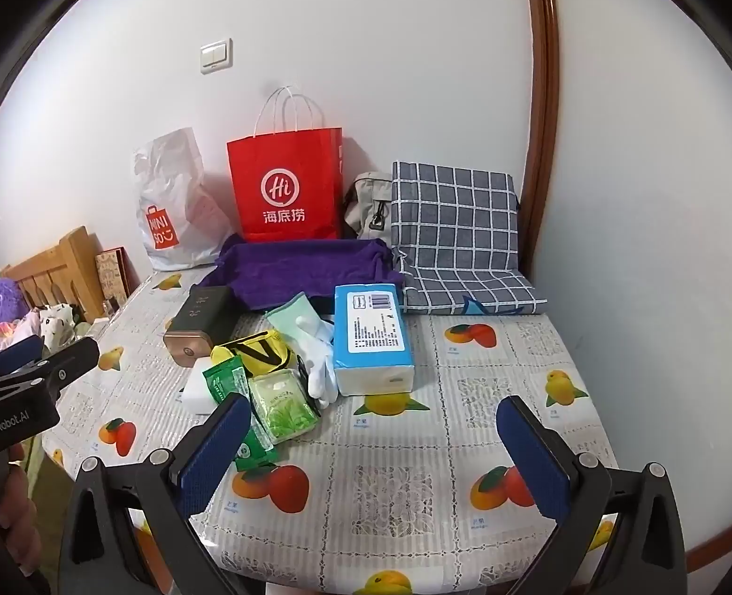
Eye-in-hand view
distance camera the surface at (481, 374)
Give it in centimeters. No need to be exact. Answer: Looks like 36 cm.
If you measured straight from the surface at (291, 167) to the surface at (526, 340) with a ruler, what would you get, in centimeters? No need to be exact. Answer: Looks like 54 cm.
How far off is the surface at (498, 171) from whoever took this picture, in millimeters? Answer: Around 646 mm.
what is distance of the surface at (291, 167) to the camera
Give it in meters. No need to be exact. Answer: 0.54 m, roughly.
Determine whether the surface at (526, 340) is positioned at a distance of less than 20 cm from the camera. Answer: No.
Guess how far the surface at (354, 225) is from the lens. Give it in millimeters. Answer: 628 mm or so.
